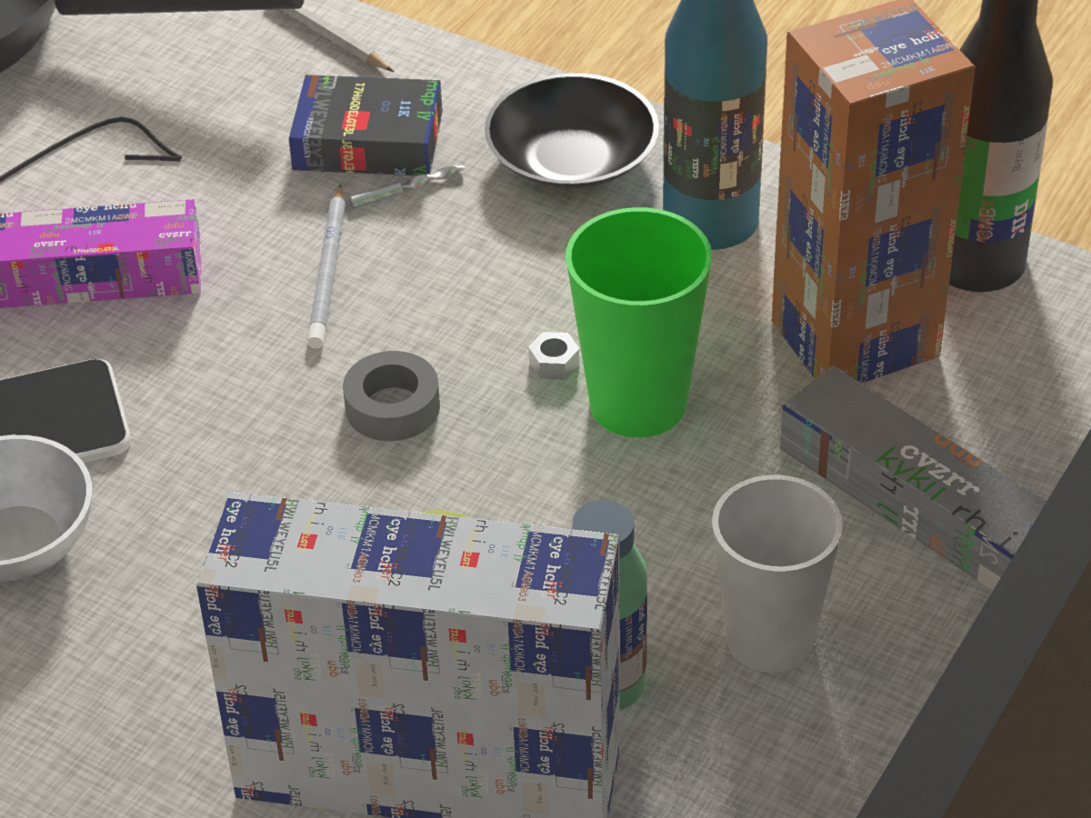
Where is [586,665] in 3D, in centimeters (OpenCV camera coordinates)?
(1.9, 11.6, 115.1)

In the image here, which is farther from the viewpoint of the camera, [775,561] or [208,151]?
[208,151]

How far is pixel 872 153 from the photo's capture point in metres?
1.345

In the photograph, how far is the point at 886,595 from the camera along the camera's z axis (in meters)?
1.357

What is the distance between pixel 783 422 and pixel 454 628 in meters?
0.334

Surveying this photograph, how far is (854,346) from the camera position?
1445 mm

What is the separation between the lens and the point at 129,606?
1.364 meters

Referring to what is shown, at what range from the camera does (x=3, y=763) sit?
1293mm

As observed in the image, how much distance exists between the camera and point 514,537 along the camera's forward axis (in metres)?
1.172

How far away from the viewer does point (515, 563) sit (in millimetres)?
1161

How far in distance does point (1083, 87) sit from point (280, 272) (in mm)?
1689

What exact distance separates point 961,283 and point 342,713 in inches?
20.34

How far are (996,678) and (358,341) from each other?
0.832 m

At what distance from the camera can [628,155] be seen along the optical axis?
160.9 cm

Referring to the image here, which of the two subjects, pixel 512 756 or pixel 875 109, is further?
pixel 875 109

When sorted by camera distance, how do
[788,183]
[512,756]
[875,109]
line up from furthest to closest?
[788,183]
[875,109]
[512,756]

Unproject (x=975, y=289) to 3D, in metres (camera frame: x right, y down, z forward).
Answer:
(0.257, -0.072, 1.522)
